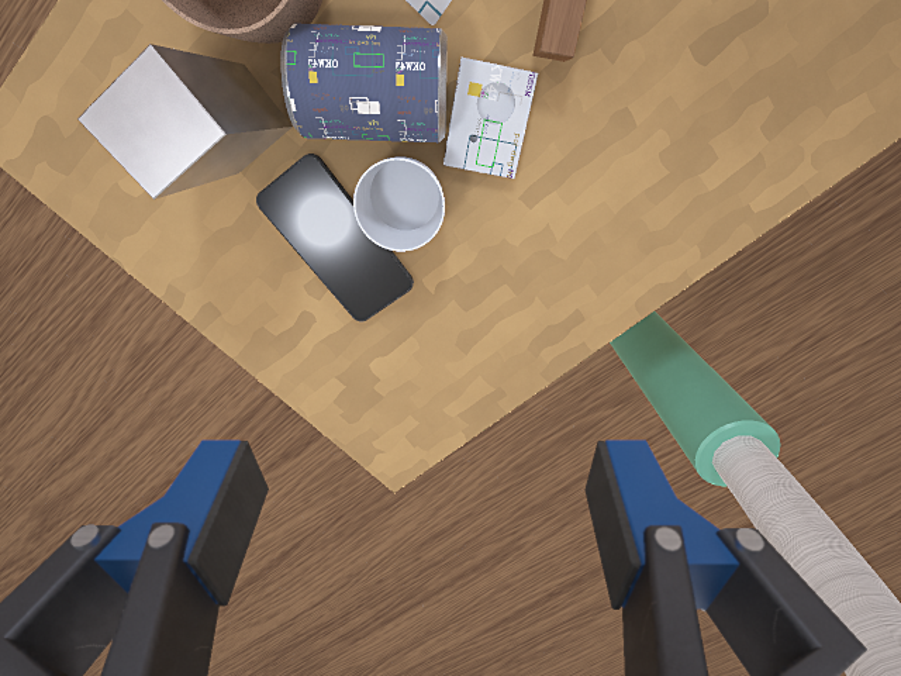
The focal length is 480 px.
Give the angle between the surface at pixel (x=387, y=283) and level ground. roughly 0 degrees
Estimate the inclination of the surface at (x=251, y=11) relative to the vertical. roughly 90 degrees
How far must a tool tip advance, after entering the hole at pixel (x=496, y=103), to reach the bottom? roughly 6 mm
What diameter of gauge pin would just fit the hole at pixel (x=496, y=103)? roughly 30 mm
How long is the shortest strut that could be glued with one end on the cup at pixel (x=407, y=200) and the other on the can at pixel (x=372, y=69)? roughly 11 mm
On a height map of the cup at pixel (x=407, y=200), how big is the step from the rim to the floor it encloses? roughly 49 mm
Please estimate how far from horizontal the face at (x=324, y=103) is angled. roughly 20 degrees
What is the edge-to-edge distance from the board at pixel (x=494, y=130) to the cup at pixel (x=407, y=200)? roughly 11 mm
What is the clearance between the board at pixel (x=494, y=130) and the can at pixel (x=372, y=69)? roughly 4 mm
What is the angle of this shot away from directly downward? roughly 25 degrees
